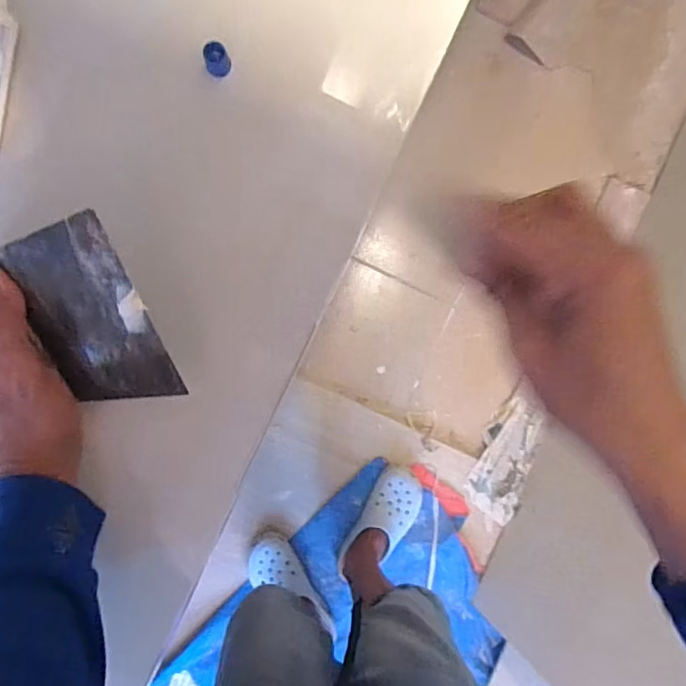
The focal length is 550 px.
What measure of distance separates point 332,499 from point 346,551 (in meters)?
0.12

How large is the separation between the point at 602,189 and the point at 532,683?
1.13 metres

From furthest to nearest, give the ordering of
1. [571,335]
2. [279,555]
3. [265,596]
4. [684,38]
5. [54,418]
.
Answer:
[684,38] > [279,555] > [265,596] > [54,418] > [571,335]

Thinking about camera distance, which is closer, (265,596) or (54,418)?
(54,418)

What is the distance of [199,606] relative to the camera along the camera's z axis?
1170mm

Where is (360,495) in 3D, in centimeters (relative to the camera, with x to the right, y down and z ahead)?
(4.1, 34.9, 124.8)

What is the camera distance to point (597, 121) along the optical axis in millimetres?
1331

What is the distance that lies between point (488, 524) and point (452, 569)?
13.3 cm

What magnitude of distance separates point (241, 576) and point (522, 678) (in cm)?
65.4

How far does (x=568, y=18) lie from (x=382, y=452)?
1.11 metres

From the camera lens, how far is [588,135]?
131.8cm

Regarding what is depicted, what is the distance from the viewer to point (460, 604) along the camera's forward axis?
4.103 feet

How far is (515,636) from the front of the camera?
121.6 centimetres

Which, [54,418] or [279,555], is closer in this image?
[54,418]

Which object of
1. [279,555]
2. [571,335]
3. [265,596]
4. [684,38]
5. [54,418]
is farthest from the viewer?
[684,38]

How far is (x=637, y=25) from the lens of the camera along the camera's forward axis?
1305 mm

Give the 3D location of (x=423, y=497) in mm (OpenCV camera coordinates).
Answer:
(184, 351, 1243)

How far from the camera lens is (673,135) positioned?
1317 mm

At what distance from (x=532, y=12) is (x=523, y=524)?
47.23 inches

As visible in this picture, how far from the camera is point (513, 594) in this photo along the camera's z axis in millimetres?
1235

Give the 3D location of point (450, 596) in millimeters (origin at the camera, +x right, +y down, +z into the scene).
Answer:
(243, 575, 1237)

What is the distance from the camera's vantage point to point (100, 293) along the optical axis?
313 millimetres

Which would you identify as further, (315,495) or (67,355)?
(315,495)
